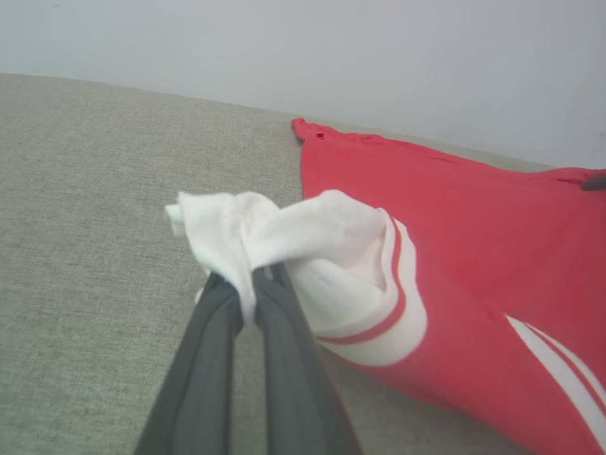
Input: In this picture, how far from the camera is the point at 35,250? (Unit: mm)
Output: 156 mm
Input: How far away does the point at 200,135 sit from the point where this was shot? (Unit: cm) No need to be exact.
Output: 29 cm
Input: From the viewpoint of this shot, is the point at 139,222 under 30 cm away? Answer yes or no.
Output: Yes
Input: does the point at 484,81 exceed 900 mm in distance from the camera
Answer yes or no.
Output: No
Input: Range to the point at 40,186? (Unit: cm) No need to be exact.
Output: 19 cm
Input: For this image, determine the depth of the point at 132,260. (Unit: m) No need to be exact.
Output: 0.17 m
